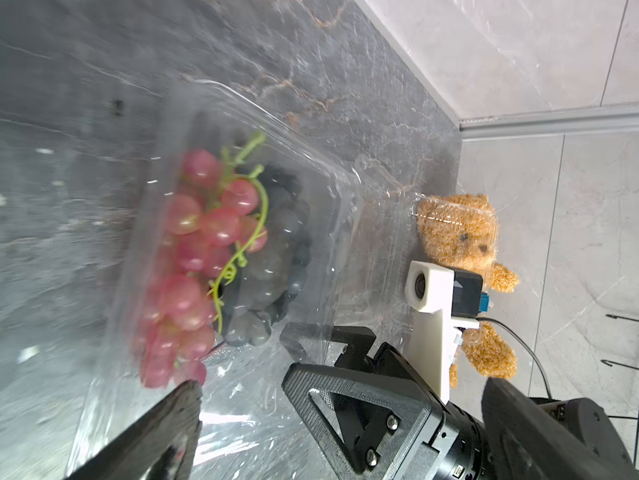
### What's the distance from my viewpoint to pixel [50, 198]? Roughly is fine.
15 centimeters

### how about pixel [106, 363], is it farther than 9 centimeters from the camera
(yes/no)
Yes

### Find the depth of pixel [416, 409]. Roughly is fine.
16 centimeters

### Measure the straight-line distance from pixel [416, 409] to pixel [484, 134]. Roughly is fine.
62 centimeters

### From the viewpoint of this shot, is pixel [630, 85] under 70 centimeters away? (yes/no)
Yes

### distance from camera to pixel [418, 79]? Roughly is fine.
41 centimeters

